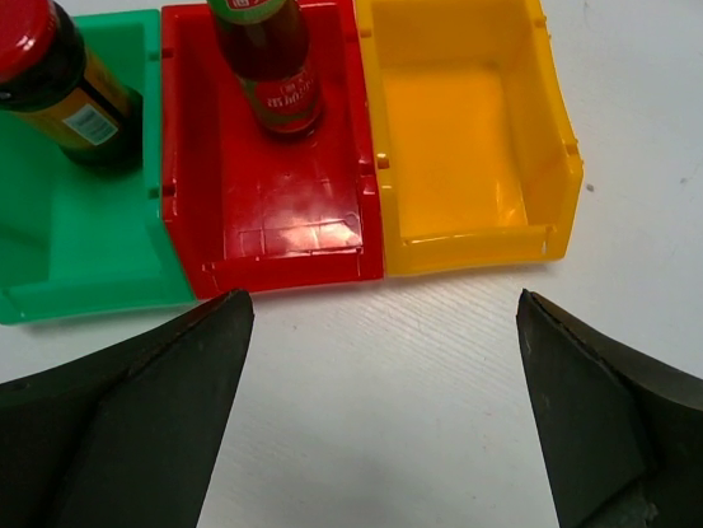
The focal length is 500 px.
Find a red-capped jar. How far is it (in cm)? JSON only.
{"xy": [55, 84], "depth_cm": 26.1}
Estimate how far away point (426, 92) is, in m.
0.386
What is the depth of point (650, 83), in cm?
39.7
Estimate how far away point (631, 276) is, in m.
0.358
